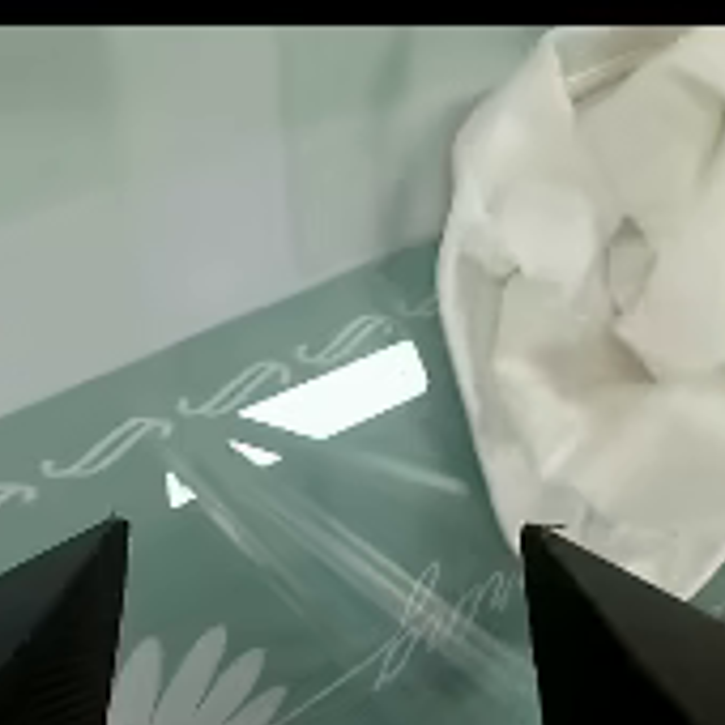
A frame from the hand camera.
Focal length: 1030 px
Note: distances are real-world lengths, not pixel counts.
- point column 385, row 313 distance from point column 206, row 526: 2.9 in.
- point column 206, row 526 or point column 368, row 539 in front: Point column 206, row 526.
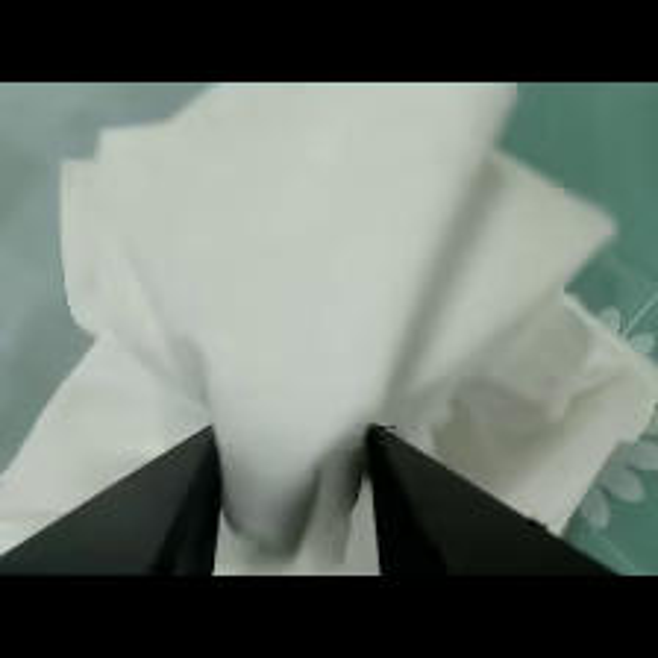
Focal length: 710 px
- point column 588, row 541 distance from point column 627, row 148: 7.2 in.
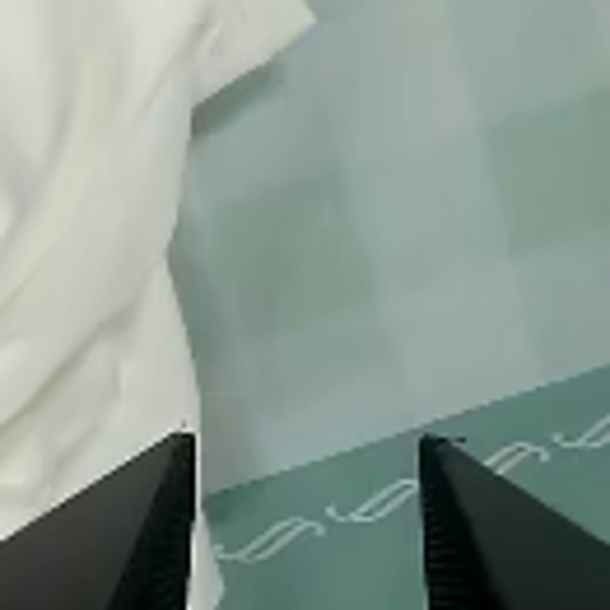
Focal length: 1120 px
- point column 183, row 235 distance from point column 263, row 398: 2.0 in.
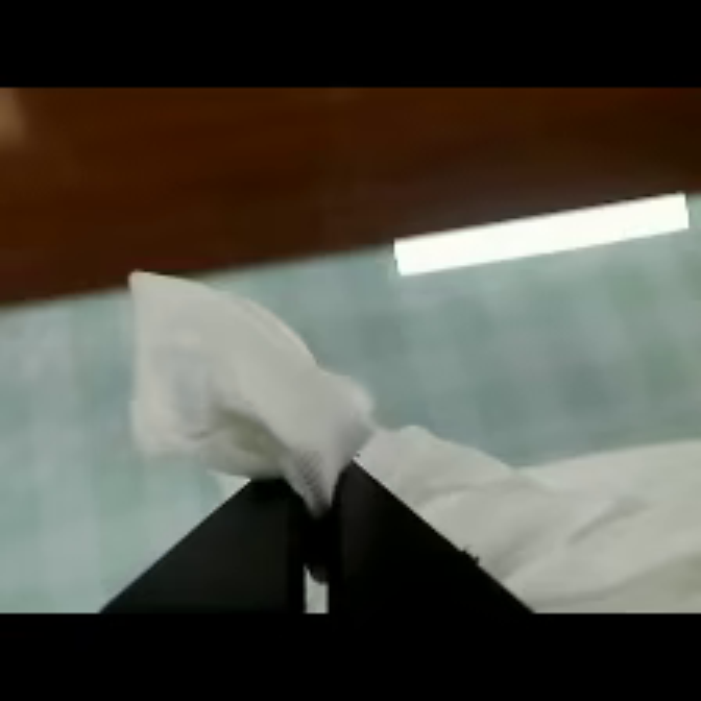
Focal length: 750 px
- point column 117, row 361 distance from point column 35, row 583: 6.8 in.
